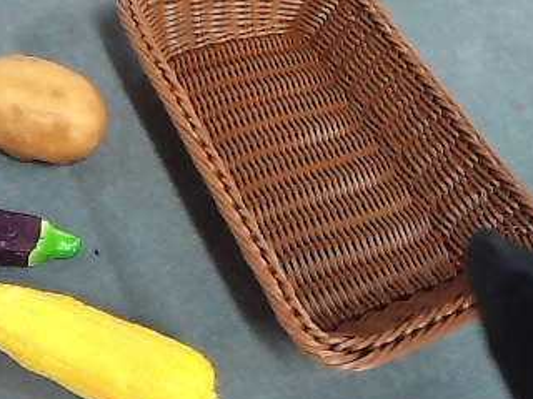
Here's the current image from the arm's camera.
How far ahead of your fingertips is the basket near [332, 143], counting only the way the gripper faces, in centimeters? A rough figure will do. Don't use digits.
thirty-eight centimetres

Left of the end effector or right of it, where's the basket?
right

